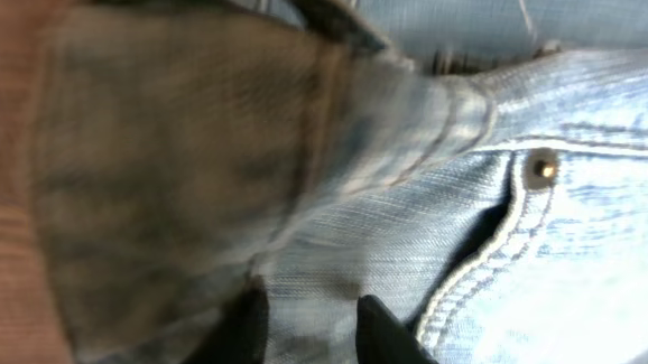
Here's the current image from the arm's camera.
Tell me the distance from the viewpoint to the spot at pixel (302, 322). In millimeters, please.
166 mm.

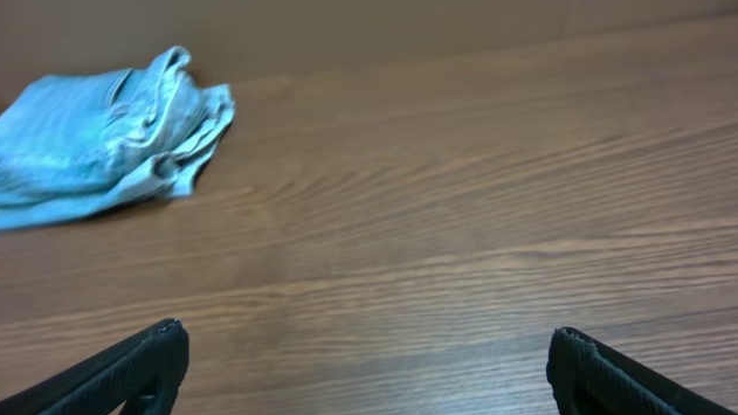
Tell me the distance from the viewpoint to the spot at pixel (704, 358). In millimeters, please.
221 mm.

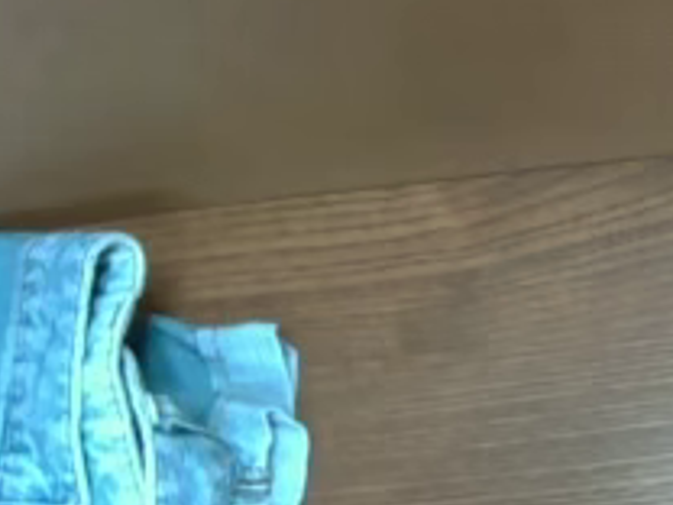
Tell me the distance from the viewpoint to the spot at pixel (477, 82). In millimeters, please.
388 mm.

